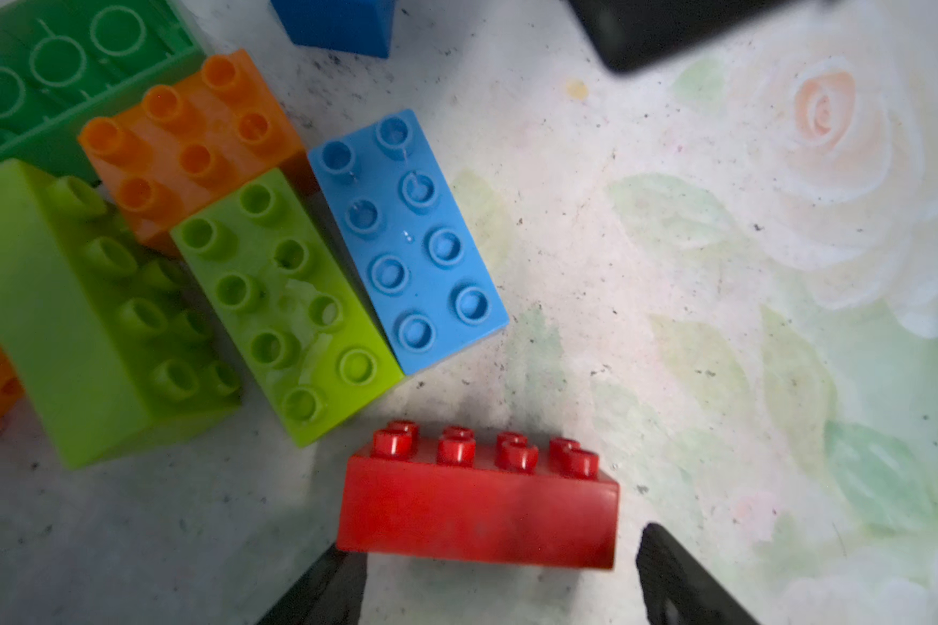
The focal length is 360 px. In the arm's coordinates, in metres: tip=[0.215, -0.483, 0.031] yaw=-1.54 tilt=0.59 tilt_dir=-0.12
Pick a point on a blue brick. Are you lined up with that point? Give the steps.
Blue brick: pixel (426, 282)
Where the gripper would land: (503, 530)
Error right in the image ≈ -0.020 m
Error up in the image ≈ 0.061 m
Image right, in the arm's axes = (cos(yaw), sin(yaw)) = (cos(-1.54), sin(-1.54)) = (0.031, -1.000)
Image up, in the arm's axes = (-sin(yaw), cos(yaw)) = (1.000, 0.031)
Move = error right · image right + error up · image up = -0.020 · (0.031, -1.000) + 0.061 · (1.000, 0.031) = (0.060, 0.022) m
New position = tip + move = (0.215, -0.483) + (0.060, 0.022) = (0.275, -0.461) m
Distance to move = √(0.060² + 0.022²) = 0.064 m
Lined up (within 0.02 m)? 0.064 ≥ 0.02, so no
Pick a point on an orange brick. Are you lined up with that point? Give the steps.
Orange brick: pixel (209, 133)
Where the gripper would land: (503, 530)
Error right in the image ≈ -0.074 m
Error up in the image ≈ 0.096 m
Image right, in the arm's axes = (cos(yaw), sin(yaw)) = (cos(-1.54), sin(-1.54)) = (0.031, -1.000)
Image up, in the arm's axes = (-sin(yaw), cos(yaw)) = (1.000, 0.031)
Move = error right · image right + error up · image up = -0.074 · (0.031, -1.000) + 0.096 · (1.000, 0.031) = (0.094, 0.077) m
New position = tip + move = (0.215, -0.483) + (0.094, 0.077) = (0.309, -0.406) m
Distance to move = √(0.094² + 0.077²) = 0.122 m
Lined up (within 0.02 m)? 0.122 ≥ 0.02, so no
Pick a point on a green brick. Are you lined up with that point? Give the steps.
Green brick: pixel (305, 333)
Where the gripper would land: (503, 530)
Error right in the image ≈ -0.049 m
Error up in the image ≈ 0.049 m
Image right, in the arm's axes = (cos(yaw), sin(yaw)) = (cos(-1.54), sin(-1.54)) = (0.031, -1.000)
Image up, in the arm's axes = (-sin(yaw), cos(yaw)) = (1.000, 0.031)
Move = error right · image right + error up · image up = -0.049 · (0.031, -1.000) + 0.049 · (1.000, 0.031) = (0.047, 0.051) m
New position = tip + move = (0.215, -0.483) + (0.047, 0.051) = (0.262, -0.432) m
Distance to move = √(0.047² + 0.051²) = 0.069 m
Lined up (within 0.02 m)? 0.069 ≥ 0.02, so no
